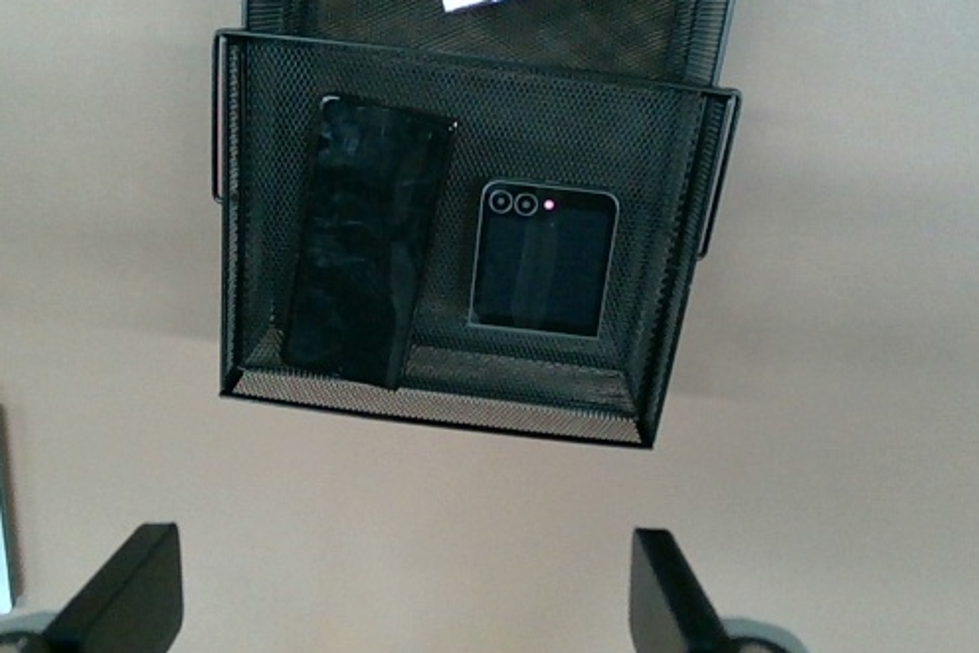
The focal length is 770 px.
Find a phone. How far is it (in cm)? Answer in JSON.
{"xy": [382, 157], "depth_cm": 39.8}
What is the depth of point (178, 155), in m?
0.540
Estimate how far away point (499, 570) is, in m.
0.644
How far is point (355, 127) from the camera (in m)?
0.395
